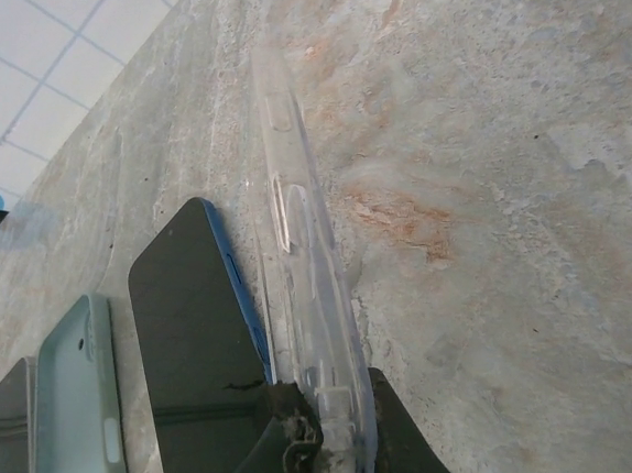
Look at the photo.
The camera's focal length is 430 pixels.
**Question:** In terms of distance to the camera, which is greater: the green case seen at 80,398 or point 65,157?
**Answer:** Point 65,157 is more distant.

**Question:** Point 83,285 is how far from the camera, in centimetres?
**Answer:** Somewhere near 30.4 cm.

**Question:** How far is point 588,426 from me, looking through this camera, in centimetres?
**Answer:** 10.6 cm from the camera.

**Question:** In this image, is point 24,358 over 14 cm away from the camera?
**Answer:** yes

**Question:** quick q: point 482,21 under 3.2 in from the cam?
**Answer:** no

